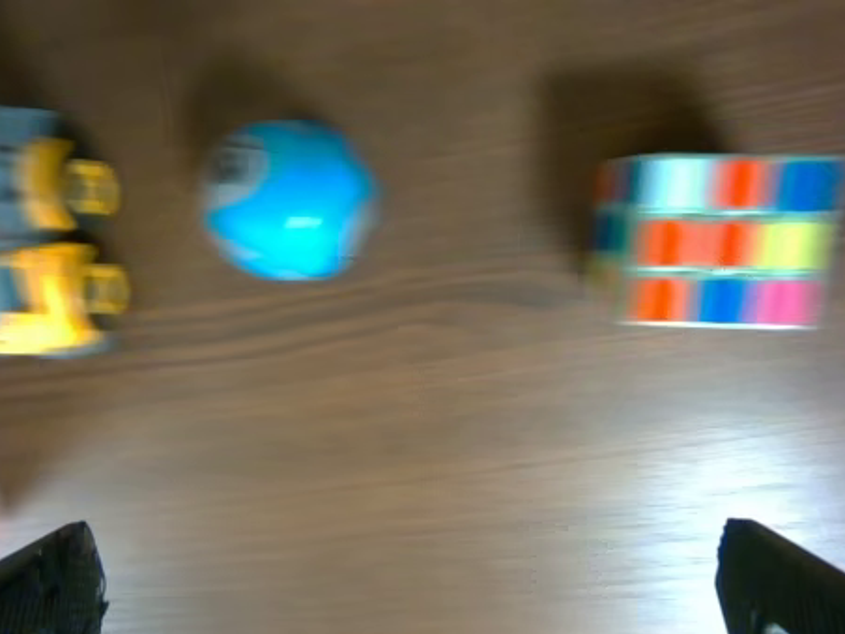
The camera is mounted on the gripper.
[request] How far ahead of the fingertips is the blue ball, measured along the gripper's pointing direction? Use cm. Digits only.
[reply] 13.5
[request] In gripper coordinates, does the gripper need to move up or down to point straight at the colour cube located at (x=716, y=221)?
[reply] up
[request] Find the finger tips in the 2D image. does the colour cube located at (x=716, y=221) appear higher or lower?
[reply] higher
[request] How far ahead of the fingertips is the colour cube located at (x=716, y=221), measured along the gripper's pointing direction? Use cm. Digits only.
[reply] 12.0
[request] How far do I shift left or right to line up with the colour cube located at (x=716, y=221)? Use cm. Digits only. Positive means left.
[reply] -10.3
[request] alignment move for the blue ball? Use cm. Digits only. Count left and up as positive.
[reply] 3.6, 3.2
